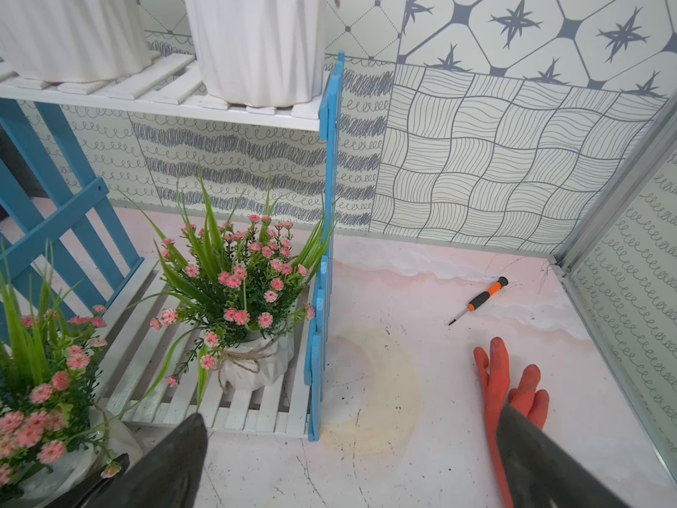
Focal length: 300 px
gripper tip distance to the blue-framed white slatted rack located at [279, 410] = 26.5 centimeters
lateral gap from the jaws to the orange glove located at [529, 400] = 20.3 centimeters right
the orange glove located at [529, 400] offset from fingertips along pointing direction = 17.0 centimeters
